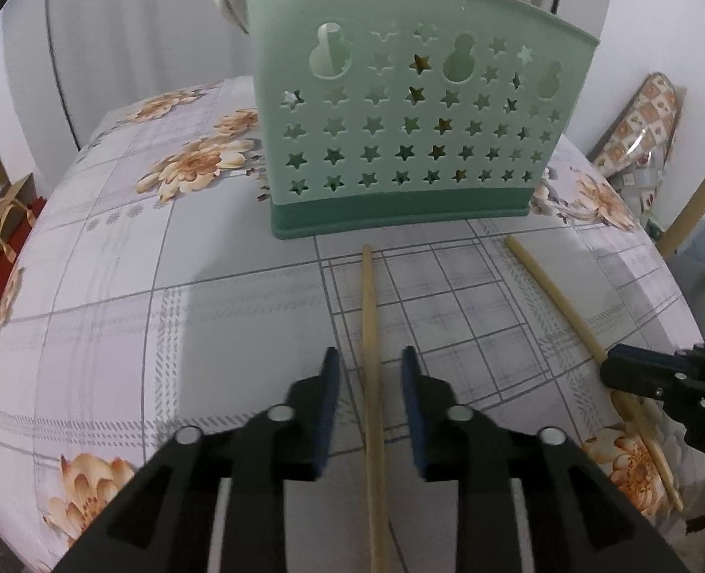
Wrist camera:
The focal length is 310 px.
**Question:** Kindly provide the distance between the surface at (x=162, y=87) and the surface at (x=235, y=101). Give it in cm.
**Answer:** Approx. 94.6 centimeters

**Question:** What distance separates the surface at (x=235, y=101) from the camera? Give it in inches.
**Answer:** Approx. 12.3 inches

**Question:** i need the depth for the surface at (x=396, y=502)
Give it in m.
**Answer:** Approx. 0.098 meters

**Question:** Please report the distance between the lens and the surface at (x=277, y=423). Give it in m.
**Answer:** Approx. 0.076 meters

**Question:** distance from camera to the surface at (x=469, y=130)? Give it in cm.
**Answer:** Approx. 14.0 centimeters

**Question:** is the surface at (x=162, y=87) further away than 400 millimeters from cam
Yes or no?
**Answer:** Yes

